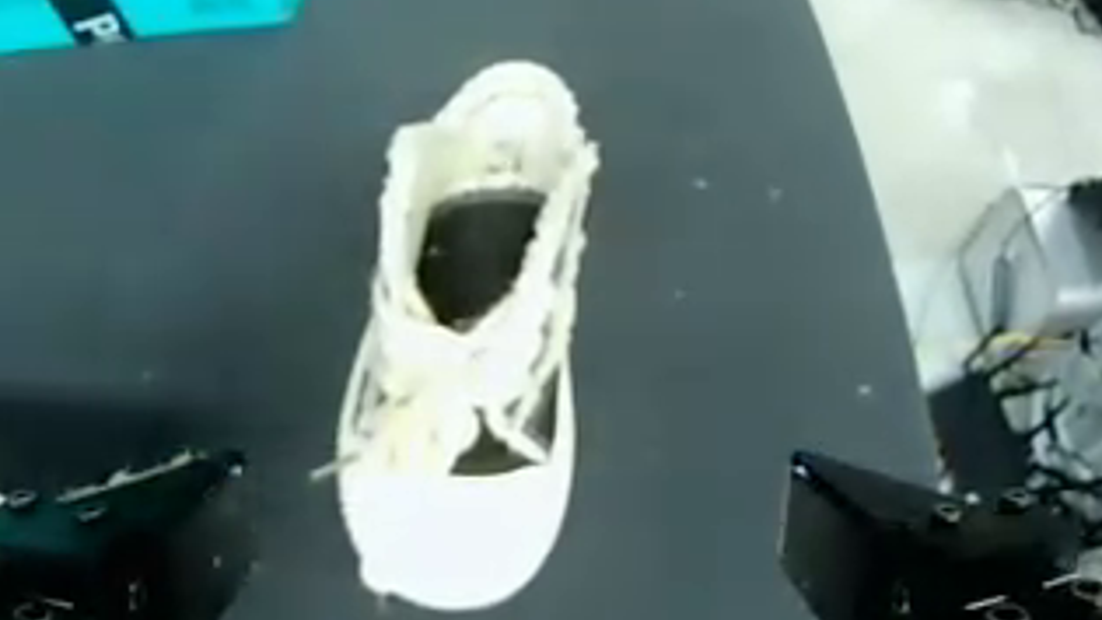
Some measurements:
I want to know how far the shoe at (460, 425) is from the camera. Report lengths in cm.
26.1 cm
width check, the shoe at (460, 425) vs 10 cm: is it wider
No
